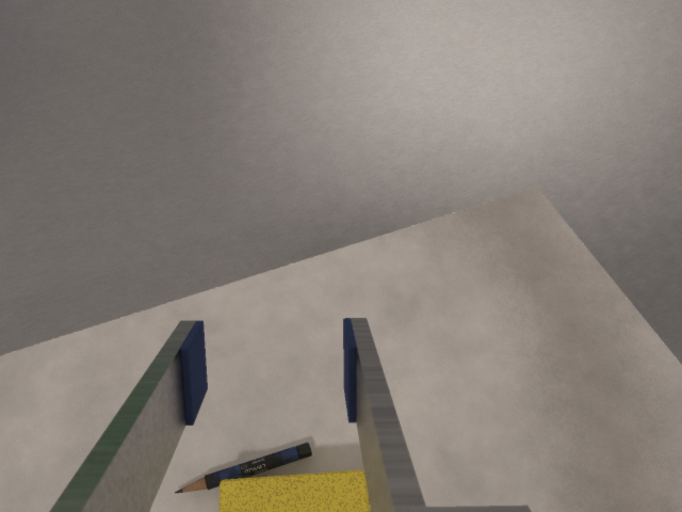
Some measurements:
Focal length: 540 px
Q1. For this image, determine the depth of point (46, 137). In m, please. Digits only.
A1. 1.79

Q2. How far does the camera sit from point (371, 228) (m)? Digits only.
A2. 1.62

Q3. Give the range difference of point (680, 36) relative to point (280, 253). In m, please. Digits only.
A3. 0.67

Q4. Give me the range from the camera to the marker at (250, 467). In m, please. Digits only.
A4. 0.43

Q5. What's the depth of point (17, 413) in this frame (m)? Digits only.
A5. 0.46

